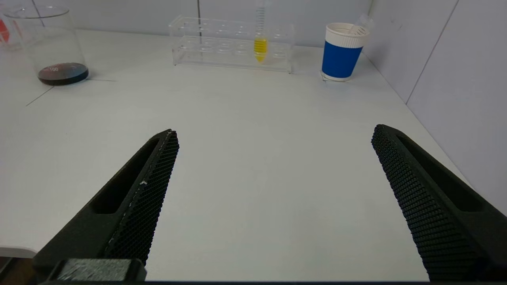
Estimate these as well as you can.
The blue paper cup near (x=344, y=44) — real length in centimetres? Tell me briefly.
About 11.0cm.
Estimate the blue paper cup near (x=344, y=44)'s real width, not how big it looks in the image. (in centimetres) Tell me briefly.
Roughly 6.2cm.
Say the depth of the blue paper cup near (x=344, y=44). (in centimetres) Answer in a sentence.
The depth is 45.0cm.
